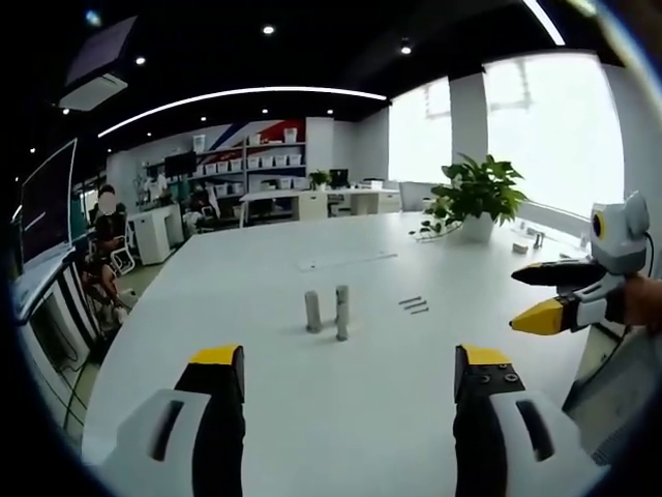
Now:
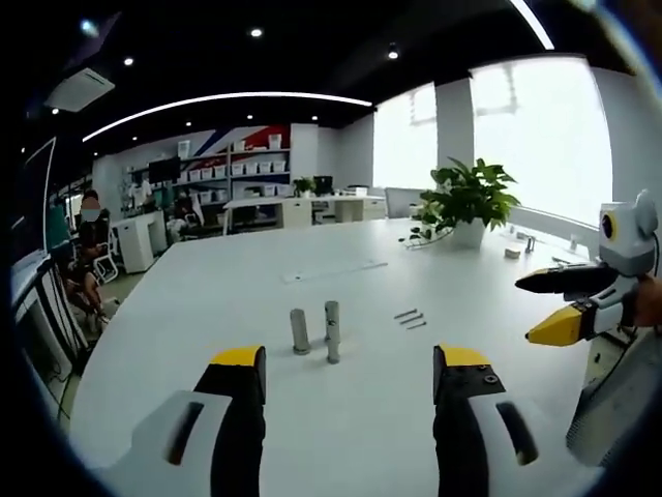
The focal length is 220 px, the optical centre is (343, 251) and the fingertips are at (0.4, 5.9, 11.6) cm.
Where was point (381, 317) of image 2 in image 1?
[387, 302]
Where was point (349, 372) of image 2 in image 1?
[356, 350]
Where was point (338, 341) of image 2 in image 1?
[347, 321]
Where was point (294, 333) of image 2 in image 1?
[307, 313]
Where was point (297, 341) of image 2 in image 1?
[310, 320]
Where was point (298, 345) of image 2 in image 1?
[311, 323]
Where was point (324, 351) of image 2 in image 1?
[334, 330]
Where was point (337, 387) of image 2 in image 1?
[344, 362]
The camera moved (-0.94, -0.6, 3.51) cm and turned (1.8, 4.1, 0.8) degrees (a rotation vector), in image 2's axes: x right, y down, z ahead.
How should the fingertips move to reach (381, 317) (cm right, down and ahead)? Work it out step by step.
Same point in image 1: (387, 302)
Lens distortion: small
Without the rotation = (387, 302) rotated by (-1.8, -4.1, -0.8) degrees = (372, 308)
Shift in x = 372 − 381 = -9 px, too small to triangulate
Estimated depth ≈ 36.8 cm
Right of the camera ≈ 6.5 cm
Down from the camera ≈ 11.4 cm
From the fingertips = (right, down, depth) − fingertips = (6.5, 11.4, 36.8) − (0.4, 5.9, 11.6) = (6.1, 5.5, 25.2) cm
Is that point where the fingertips would close? no
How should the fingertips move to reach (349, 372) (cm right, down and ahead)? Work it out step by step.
Same point in image 1: (356, 350)
Lens distortion: too large to triangulate
Estimated depth ≈ 24.9 cm
Right of the camera ≈ 0.6 cm
Down from the camera ≈ 15.2 cm
From the fingertips = (right, down, depth) − fingertips = (0.6, 15.2, 24.9) − (0.4, 5.9, 11.6) = (0.2, 9.3, 13.3) cm
Is that point where the fingertips would close? no
